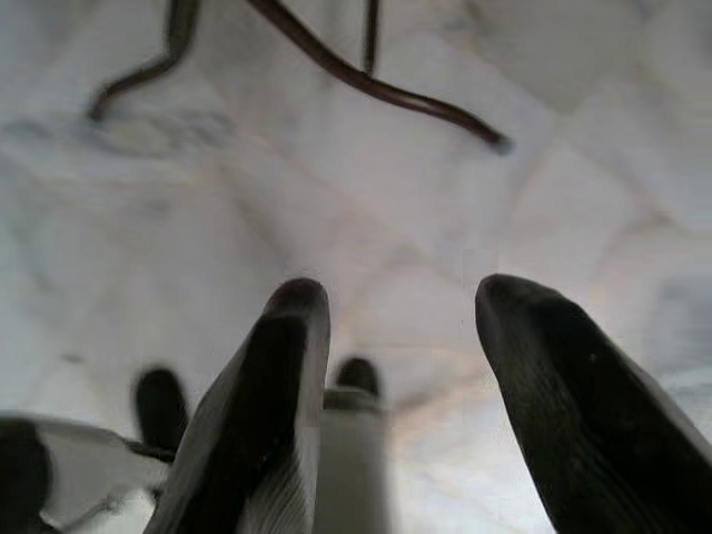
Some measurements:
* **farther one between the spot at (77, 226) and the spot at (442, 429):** the spot at (77, 226)
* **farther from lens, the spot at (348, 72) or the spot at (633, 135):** the spot at (633, 135)
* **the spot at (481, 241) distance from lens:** 0.656 m
